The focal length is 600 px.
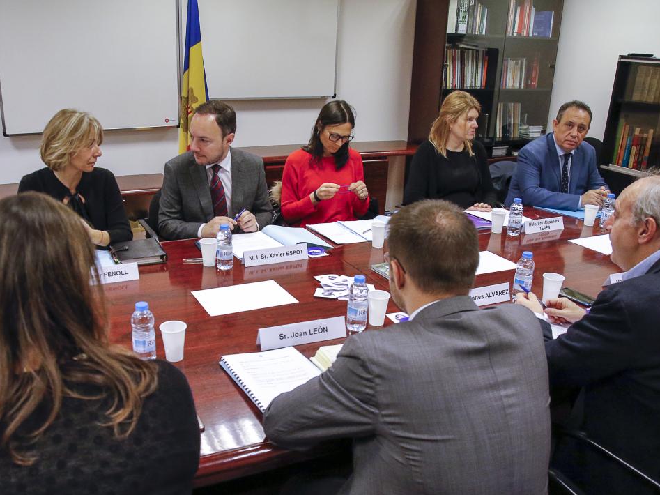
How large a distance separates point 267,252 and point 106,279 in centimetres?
63

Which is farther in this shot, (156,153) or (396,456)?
(156,153)

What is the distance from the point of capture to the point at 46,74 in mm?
3904

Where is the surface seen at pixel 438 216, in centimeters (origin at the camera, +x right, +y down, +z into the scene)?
(24, -7, 134)

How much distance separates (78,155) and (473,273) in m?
1.95

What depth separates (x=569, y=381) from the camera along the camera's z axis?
1649mm

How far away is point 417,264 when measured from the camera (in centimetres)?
133

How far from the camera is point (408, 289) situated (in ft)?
4.49

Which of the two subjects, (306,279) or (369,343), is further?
(306,279)

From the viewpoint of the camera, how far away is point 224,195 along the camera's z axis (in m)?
3.09

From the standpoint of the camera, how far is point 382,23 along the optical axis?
503cm

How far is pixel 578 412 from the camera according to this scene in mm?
1738

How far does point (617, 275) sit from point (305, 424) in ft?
5.39

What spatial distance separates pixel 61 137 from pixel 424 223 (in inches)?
74.4

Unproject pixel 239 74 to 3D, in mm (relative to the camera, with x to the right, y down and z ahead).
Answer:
(-689, -1310, 4543)

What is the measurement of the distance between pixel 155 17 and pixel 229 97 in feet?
2.52

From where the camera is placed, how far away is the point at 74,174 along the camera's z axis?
2690mm

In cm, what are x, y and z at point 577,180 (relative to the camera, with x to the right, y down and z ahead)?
(158, -43, 387)

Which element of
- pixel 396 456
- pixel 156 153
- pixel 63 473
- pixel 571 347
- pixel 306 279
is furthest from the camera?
pixel 156 153

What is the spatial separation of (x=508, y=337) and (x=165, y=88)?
12.1 feet

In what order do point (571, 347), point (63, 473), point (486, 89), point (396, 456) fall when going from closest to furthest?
point (63, 473)
point (396, 456)
point (571, 347)
point (486, 89)

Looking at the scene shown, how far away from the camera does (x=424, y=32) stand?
509 centimetres

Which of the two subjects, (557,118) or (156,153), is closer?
(557,118)
